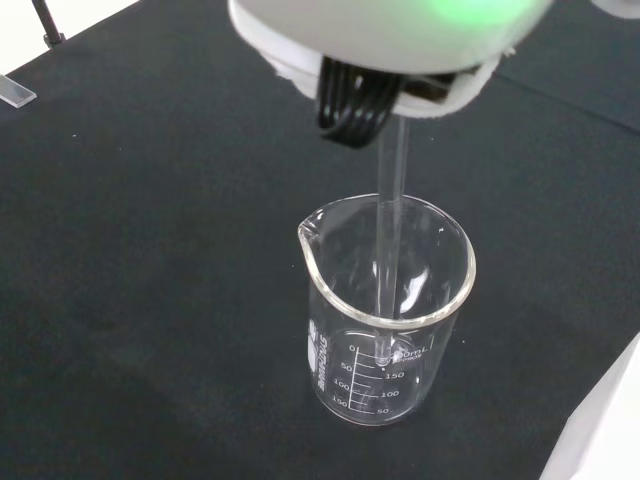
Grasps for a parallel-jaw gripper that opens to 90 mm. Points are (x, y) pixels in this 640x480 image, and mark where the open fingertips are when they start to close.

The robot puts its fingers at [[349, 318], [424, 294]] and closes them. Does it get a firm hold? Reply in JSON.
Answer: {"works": false, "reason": "too_narrow"}

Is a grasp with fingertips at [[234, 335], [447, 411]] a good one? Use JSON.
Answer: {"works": false, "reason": "slips"}

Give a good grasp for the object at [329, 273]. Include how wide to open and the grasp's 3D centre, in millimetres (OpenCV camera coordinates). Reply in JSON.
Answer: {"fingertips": [[276, 274], [483, 311]], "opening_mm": 90, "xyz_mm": [24, 23, 264]}

